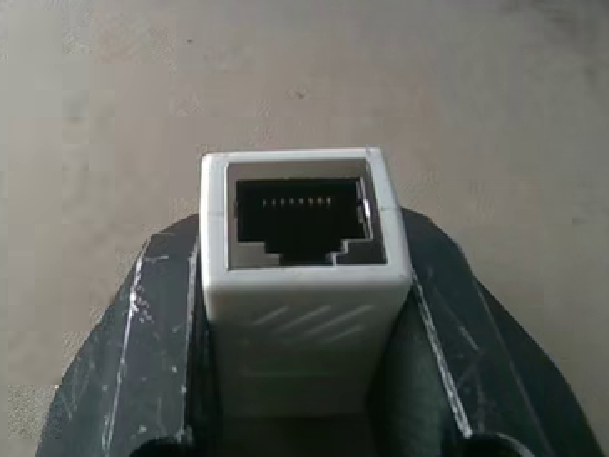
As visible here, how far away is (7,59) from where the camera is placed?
0.13m

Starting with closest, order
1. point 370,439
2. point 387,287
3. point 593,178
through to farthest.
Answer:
point 387,287 < point 370,439 < point 593,178

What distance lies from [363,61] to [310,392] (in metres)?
0.08

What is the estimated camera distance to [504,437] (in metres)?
0.06

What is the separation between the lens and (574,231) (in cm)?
11.7

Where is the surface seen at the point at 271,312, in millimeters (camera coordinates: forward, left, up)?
(70, 4, -9)

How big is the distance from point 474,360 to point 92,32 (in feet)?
0.35

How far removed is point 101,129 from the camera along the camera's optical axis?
119 millimetres

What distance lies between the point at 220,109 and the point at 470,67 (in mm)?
54

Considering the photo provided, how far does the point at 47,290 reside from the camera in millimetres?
98

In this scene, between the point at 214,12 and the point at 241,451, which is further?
the point at 214,12

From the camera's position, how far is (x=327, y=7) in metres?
0.15

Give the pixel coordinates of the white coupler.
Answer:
[303, 273]

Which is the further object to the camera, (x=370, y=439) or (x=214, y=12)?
(x=214, y=12)

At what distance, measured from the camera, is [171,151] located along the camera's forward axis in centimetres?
11.8

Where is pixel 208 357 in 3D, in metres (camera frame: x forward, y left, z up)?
(0.070, 0.010, -0.014)

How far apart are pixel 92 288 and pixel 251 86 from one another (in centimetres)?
5.3

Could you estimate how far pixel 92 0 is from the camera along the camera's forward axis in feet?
0.47
